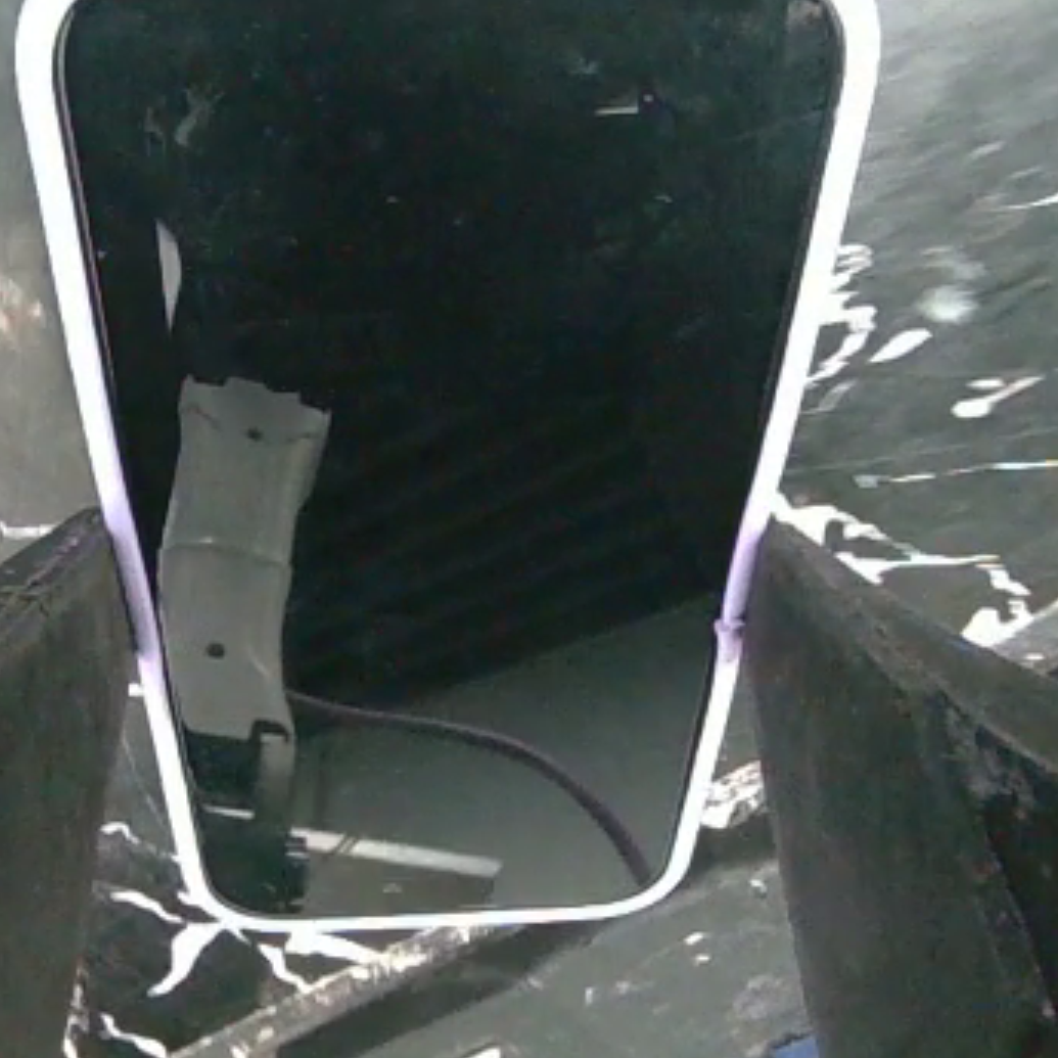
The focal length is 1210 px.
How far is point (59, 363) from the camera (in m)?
0.15
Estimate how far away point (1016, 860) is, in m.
0.07
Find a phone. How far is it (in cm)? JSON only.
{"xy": [443, 197], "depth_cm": 11.3}
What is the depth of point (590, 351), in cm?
12.4
